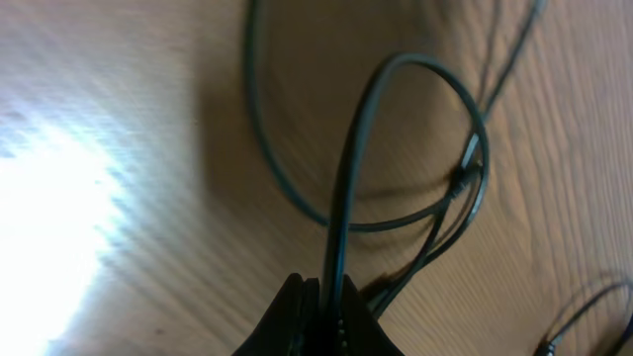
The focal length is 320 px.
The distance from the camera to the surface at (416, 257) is 20.5 cm.
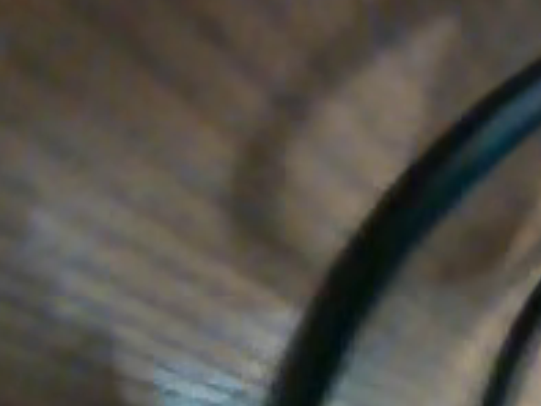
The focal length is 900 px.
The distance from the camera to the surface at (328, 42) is 6.8 cm.
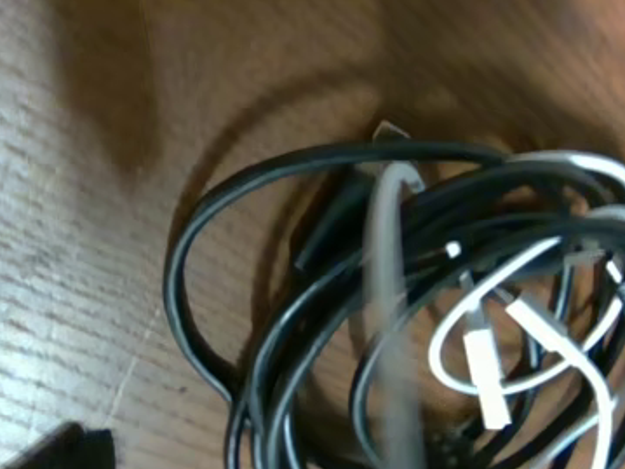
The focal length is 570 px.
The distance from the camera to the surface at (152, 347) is 14.2 cm.
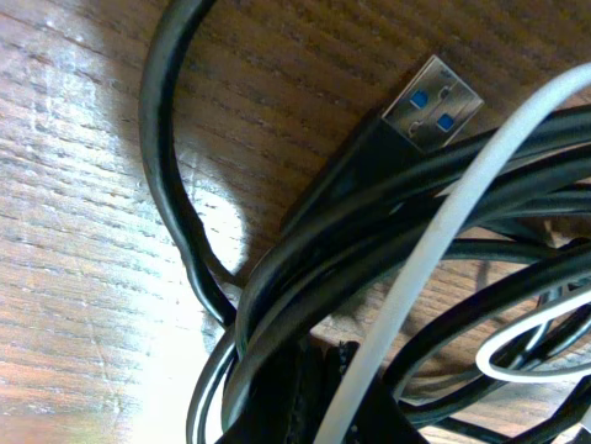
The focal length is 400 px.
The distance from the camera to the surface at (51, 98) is 6.6 cm.
